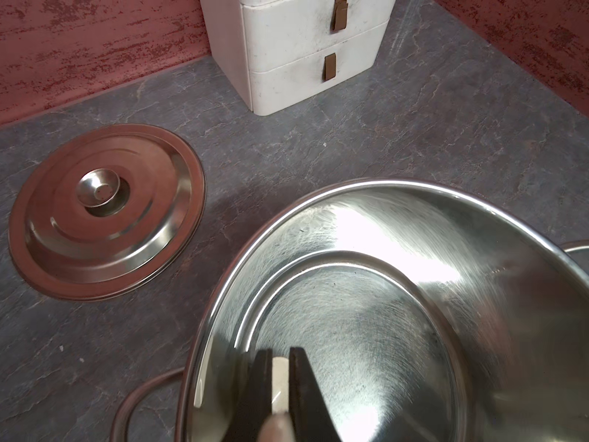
1. Tell me whether the spot at pixel x=271, y=368 is closer to the camera than the spot at pixel x=83, y=397.
Options: No | Yes
Yes
2. Depth check: which is nearer the camera, the spot at pixel x=240, y=261 or the spot at pixel x=182, y=264?
Options: the spot at pixel x=182, y=264 | the spot at pixel x=240, y=261
the spot at pixel x=240, y=261
3. does the spot at pixel x=27, y=302 sit further than 60 cm away from the lens
Options: Yes | No
No
